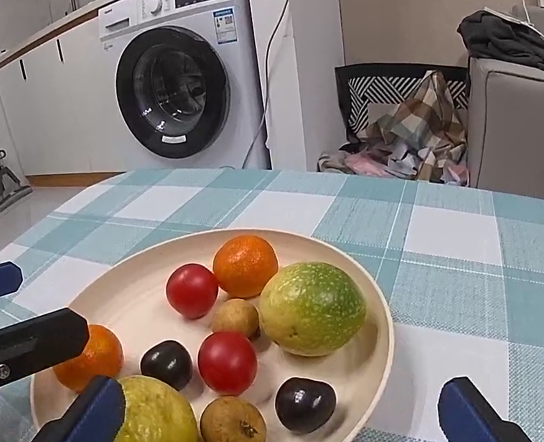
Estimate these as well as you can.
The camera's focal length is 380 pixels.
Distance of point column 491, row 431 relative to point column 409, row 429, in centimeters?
9
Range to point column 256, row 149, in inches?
49
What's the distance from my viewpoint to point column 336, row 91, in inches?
56
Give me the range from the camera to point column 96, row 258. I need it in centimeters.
32
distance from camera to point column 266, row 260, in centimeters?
23
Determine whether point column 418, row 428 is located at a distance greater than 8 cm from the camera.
Yes.
